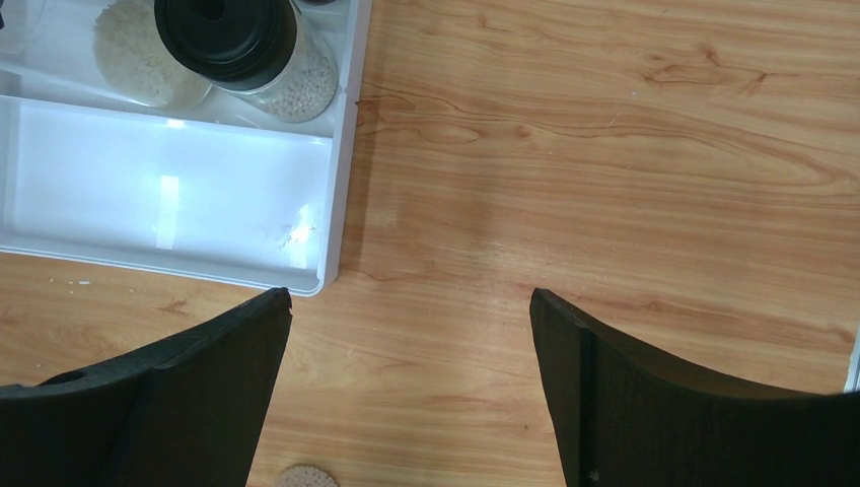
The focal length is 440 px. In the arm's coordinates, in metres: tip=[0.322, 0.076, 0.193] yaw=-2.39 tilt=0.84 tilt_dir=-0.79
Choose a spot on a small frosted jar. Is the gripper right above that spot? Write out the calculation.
Small frosted jar: at (245, 43)
Going straight down, the gripper lands at: (427, 260)
Offset right in the picture: about -0.081 m
Offset up in the picture: about 0.111 m
Picture right, in the arm's axes = (cos(yaw), sin(yaw)) = (cos(-2.39), sin(-2.39)) = (-0.731, -0.683)
Picture up, in the arm's axes = (-sin(yaw), cos(yaw)) = (0.683, -0.731)
Move = offset right * picture right + offset up * picture up = -0.081 * (-0.731, -0.683) + 0.111 * (0.683, -0.731) = (0.135, -0.026) m
New position = tip + move = (0.322, 0.076) + (0.135, -0.026) = (0.457, 0.050) m
Distance to move = sqrt(0.135^2 + (-0.026)^2) = 0.137 m
Lined up (within 0.02 m)? 0.137 >= 0.02, so no
